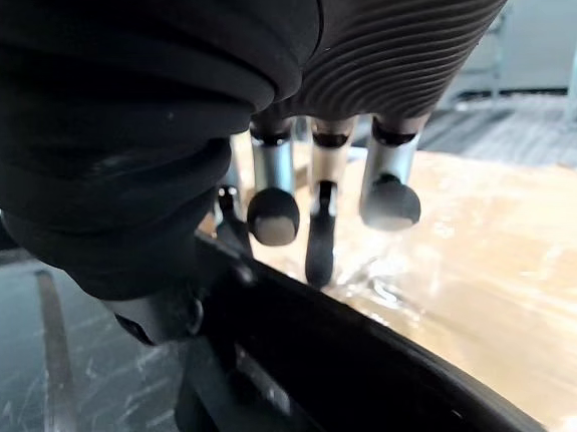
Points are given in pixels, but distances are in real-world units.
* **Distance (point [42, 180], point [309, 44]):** 5.3cm
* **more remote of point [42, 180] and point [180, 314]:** Point [180, 314]
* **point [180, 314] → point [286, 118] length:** 7.5cm
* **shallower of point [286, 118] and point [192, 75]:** Point [192, 75]
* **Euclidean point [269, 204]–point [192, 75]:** 7.8cm
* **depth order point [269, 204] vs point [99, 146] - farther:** Point [269, 204]
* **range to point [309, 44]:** 6.0cm
